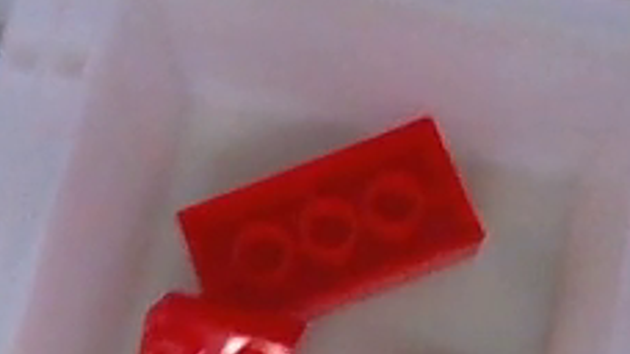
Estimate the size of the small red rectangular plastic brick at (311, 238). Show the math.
Physical span ≈ 6.4 cm
Edge pixels: (199, 281), (460, 182)
Span in the image = √((460 − 199)² + (281 − 182)²) = 279 px
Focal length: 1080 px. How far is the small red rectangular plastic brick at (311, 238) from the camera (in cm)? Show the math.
Depth = focal length × physical span / span in the image = 1080 × 6.4 / 279 = 24.8 cm
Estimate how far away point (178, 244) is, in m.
0.269
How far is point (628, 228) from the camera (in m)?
0.187
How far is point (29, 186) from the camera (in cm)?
19.9
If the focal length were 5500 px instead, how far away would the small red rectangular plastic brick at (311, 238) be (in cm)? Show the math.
Depth = focal length × physical span / span in the image = 5500 × 6.4 / 279 = 126.2 cm
